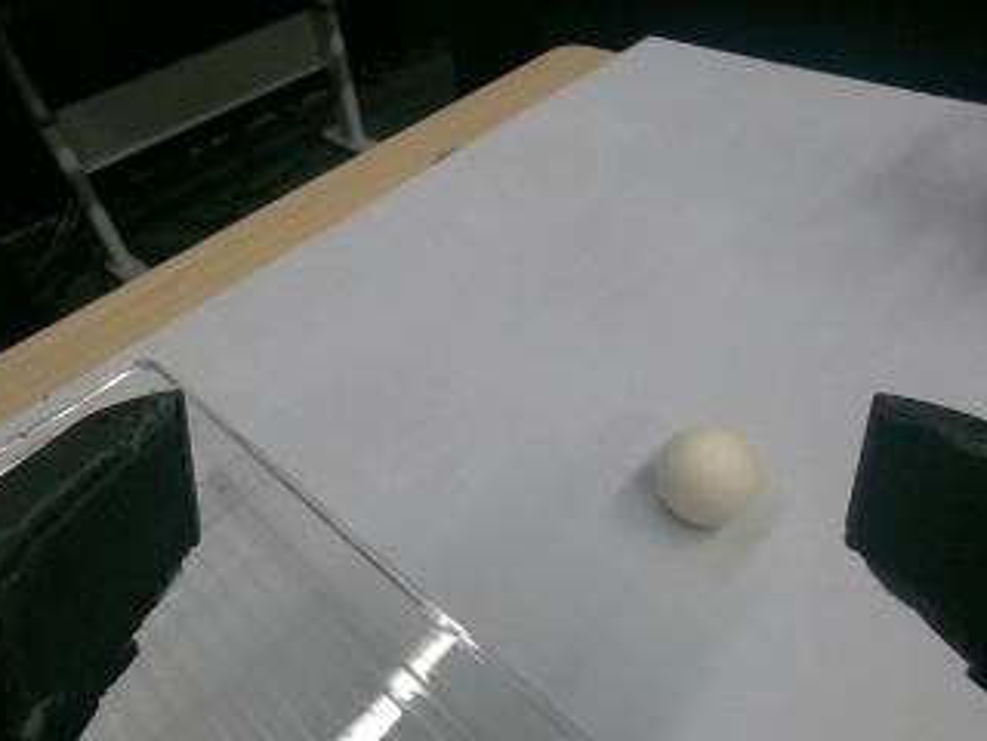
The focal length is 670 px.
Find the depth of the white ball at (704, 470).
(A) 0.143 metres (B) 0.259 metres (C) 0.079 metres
B
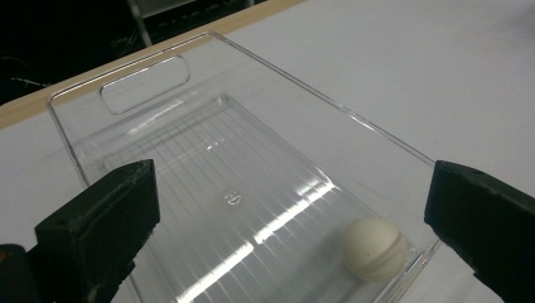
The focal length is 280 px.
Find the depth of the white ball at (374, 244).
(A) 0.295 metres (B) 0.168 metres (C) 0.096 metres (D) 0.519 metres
B
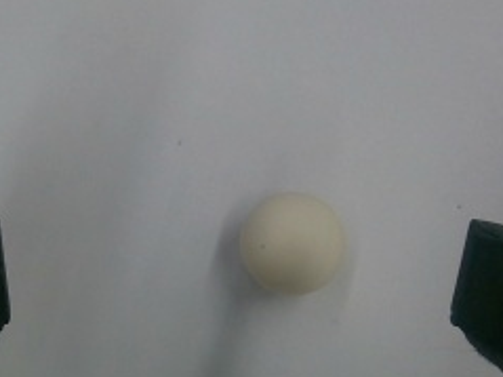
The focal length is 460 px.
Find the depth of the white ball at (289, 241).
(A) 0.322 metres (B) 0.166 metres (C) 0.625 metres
B
